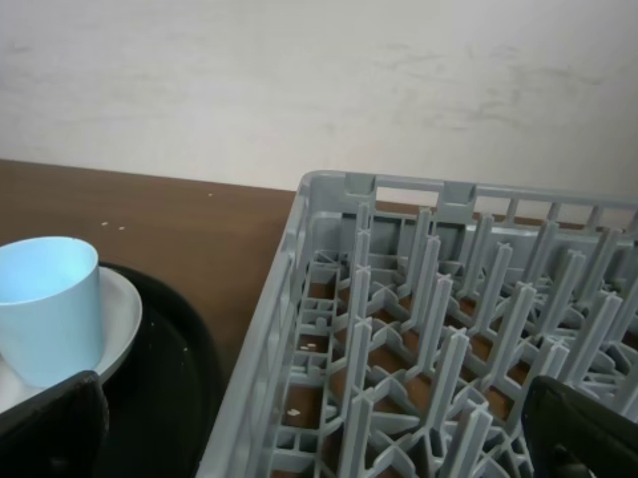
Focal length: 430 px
- If the arm reached for the image centre instead of the blue cup, which way would it need to shift to reach the blue cup, right or left?
= left
- To spot the blue cup near the beginning of an edge-to-edge sweep of the photo, should the sweep begin at the right or left edge?
= left
